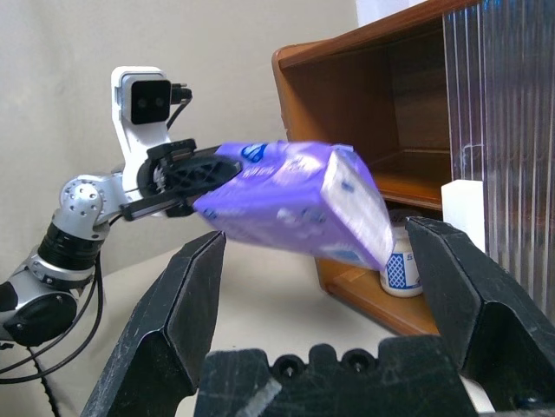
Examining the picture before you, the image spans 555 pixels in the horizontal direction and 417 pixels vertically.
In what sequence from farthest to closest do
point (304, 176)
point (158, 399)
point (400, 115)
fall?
point (400, 115)
point (304, 176)
point (158, 399)

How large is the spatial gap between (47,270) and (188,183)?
0.19 metres

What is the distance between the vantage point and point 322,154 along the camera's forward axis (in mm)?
210

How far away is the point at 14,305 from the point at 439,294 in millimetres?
387

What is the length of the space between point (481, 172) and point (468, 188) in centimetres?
1.8

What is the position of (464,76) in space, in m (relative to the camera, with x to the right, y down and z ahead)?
(0.138, -0.097, 0.241)

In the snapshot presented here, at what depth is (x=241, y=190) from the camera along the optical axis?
235 mm

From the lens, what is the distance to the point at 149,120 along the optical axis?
29.9 centimetres

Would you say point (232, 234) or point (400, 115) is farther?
point (400, 115)

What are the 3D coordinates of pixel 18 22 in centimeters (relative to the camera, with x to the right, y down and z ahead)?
(-51.2, -37.6, 65.8)

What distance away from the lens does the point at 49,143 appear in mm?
719

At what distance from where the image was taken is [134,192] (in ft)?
0.98

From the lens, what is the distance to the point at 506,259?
0.831 feet

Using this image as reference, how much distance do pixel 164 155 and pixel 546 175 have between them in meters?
0.28

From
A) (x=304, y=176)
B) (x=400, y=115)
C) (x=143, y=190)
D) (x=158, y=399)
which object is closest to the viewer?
(x=158, y=399)

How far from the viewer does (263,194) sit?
0.720 feet

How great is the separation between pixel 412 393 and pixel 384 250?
0.591ft

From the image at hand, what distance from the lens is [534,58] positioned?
0.20 metres

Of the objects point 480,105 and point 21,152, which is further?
point 21,152

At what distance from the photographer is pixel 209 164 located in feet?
0.85

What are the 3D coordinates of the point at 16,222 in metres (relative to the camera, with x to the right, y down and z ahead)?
(-0.551, 0.027, 0.705)

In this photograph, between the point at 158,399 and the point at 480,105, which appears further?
the point at 480,105

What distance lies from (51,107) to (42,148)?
9.2 centimetres
